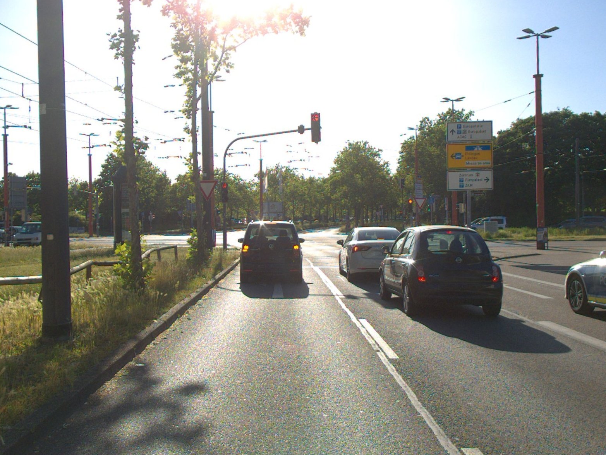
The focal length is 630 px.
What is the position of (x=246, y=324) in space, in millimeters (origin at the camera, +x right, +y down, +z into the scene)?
(-877, 1441, 9763)

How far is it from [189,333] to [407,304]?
4136mm

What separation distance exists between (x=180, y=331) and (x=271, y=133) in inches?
704

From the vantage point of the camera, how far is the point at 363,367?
6949 millimetres

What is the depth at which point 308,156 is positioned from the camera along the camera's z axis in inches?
1868

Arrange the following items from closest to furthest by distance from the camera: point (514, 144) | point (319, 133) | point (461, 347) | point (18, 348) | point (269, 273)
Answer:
point (18, 348)
point (461, 347)
point (269, 273)
point (319, 133)
point (514, 144)

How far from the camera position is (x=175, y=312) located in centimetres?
1002

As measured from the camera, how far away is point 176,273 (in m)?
14.3

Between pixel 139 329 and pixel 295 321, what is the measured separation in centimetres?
273

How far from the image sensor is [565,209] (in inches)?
3147

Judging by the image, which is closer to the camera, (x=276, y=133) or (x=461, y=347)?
(x=461, y=347)

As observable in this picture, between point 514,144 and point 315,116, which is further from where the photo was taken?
point 514,144

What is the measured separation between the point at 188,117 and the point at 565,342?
15095mm

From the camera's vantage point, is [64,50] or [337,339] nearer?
[64,50]

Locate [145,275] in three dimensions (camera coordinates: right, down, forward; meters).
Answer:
(-3.02, 0.88, 11.91)

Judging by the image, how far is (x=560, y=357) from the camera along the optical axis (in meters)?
7.55

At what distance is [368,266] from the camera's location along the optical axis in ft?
55.3

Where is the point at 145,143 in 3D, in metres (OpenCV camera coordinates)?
(-3.10, -1.58, 12.16)

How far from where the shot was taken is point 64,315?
23.7 feet

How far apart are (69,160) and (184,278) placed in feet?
25.7

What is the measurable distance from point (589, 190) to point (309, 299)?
69537mm

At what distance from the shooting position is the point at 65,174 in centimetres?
733

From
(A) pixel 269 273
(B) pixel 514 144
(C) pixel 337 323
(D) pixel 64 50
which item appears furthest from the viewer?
(B) pixel 514 144
